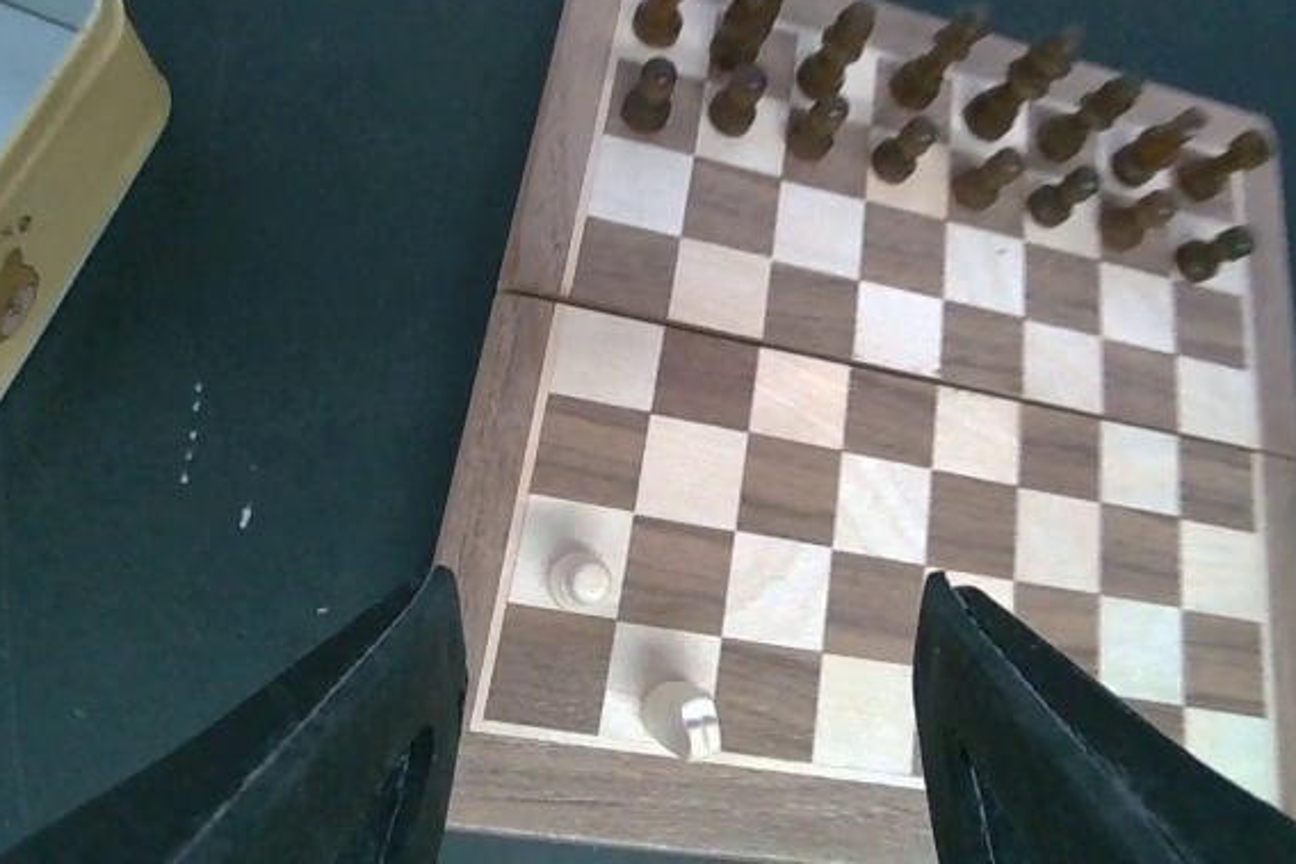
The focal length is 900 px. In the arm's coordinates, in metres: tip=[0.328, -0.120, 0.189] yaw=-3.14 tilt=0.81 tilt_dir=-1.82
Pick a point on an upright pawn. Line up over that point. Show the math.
Upright pawn: pixel (576, 577)
Spot straight below the gripper: (550, 628)
Offset right in the picture ≈ 0.006 m
Offset up in the picture ≈ 0.013 m
Picture right, in the arm's axes = (cos(yaw), sin(yaw)) = (cos(-3.14), sin(-3.14)) = (-1.000, -0.002)
Picture up, in the arm's axes = (-sin(yaw), cos(yaw)) = (0.002, -1.000)
Move = offset right × picture right + offset up × picture up = 0.006 × (-1.000, -0.002) + 0.013 × (0.002, -1.000) = (-0.006, -0.013) m
Goal = tip + move = (0.328, -0.120) + (-0.006, -0.013) = (0.322, -0.133) m
Distance to move = √((-0.006)² + (-0.013)²) = 0.014 m
Lined up before the move (within 0.02 m)? 0.014 < 0.02, so yes
